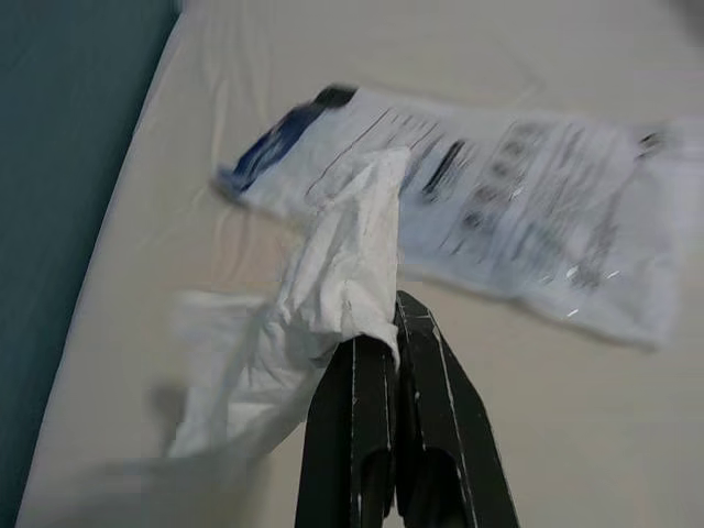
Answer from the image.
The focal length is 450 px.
Prompt: Estimate the distance between the camera and the point at (329,146). (in cm) Return JSON.
Response: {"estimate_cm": 37.6}

Prompt: hey which is further back, the point at (79,344) or the point at (97,132)
Return JSON.
Response: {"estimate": "point at (97,132)"}

Prompt: Quick one: depth of the point at (31,176), in cm? Return JSON.
Response: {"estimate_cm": 31.0}

Prompt: Depth estimate for the point at (261,415), please. (in cm) Return JSON.
Response: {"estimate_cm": 11.1}

Prompt: How far off is the point at (364,113) from whoever took this picture, in cm? Return JSON.
Response: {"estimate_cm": 40.4}

Prompt: From the viewpoint of this shot, is the point at (25,156) under 10 cm away? Return JSON.
Response: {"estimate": false}

